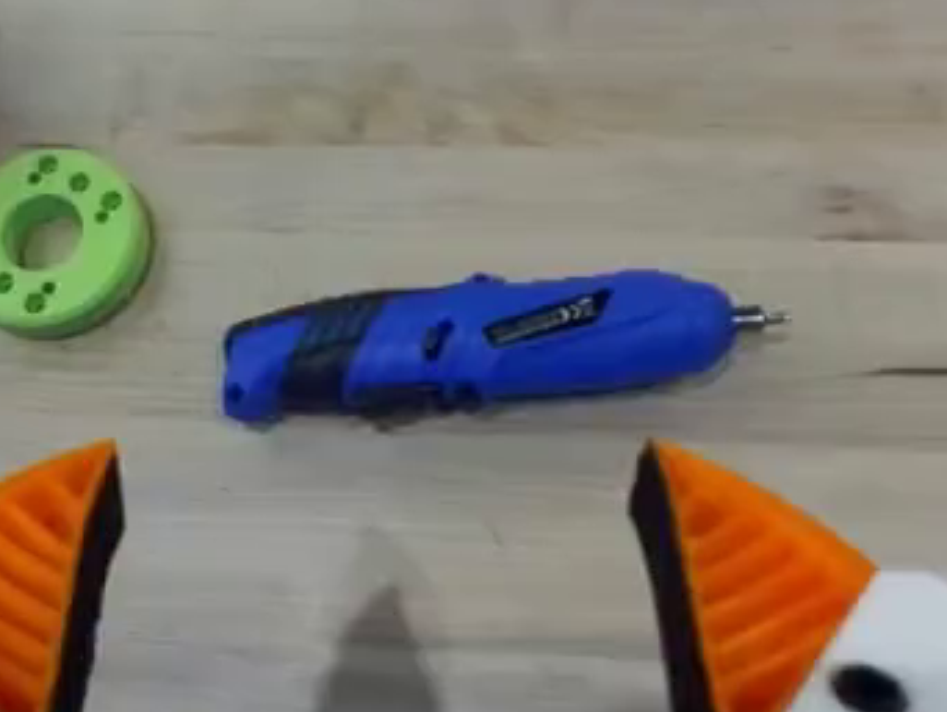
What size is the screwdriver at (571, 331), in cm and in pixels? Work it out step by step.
True span ≈ 22.4 cm
Opposite edges: (224, 376), (762, 307)
Span in pixels = √((762 − 224)² + (376 − 307)²) = 542 px
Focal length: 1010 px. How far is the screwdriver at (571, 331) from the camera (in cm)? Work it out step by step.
Distance = focal length × true span ÷ span in pixels = 1010 × 22.4 ÷ 542 = 41.7 cm
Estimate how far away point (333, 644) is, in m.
0.406
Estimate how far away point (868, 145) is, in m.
0.445
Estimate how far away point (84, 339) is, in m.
0.458
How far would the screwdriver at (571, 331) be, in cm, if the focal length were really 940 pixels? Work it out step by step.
Distance = focal length × true span ÷ span in pixels = 940 × 22.4 ÷ 542 = 38.8 cm
